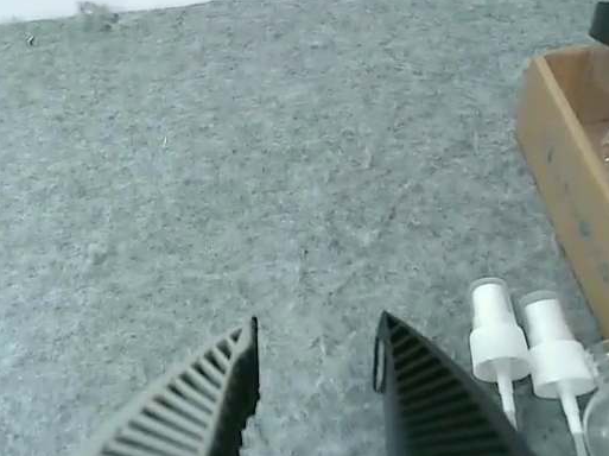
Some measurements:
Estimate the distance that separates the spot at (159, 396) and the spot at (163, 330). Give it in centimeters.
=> They're about 15.3 centimeters apart.
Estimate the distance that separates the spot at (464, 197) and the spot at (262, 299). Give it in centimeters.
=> They're about 11.2 centimeters apart.
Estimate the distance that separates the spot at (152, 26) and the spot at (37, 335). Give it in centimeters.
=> They're about 22.7 centimeters apart.
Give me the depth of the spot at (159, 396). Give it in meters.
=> It's roughly 0.100 meters from the lens.
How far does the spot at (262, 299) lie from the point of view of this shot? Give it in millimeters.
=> The spot at (262, 299) sits about 248 millimeters away.
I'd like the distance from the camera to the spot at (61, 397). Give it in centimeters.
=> About 23.7 centimeters from the camera.
